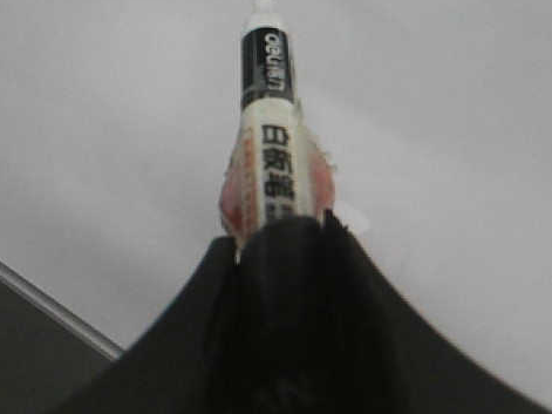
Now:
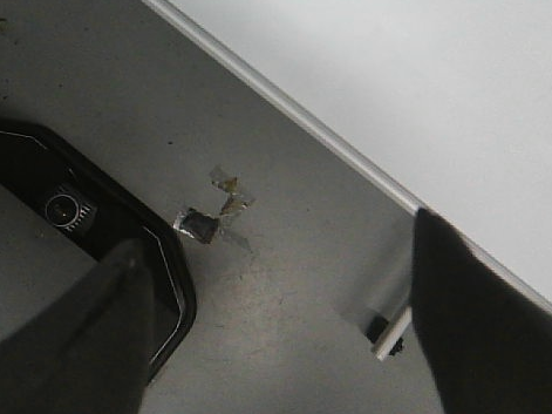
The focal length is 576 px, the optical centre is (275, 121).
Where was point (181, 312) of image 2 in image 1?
out of view
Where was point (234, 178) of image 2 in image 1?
out of view
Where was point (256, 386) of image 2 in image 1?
out of view
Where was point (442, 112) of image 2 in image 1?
out of view
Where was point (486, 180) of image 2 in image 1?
out of view
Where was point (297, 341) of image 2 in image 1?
out of view
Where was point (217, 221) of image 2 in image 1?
out of view
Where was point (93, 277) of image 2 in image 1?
on the gripper
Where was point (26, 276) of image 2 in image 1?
out of view
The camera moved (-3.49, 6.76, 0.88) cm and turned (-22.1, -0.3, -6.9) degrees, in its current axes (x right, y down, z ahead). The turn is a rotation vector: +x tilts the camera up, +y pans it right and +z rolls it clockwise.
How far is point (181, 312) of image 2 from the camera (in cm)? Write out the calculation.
Match in image 1: out of view, so can't triangulate
Depth ≈ 96.3 cm
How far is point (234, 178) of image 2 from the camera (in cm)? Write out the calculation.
Match in image 1: out of view, so can't triangulate
Depth ≈ 111.1 cm
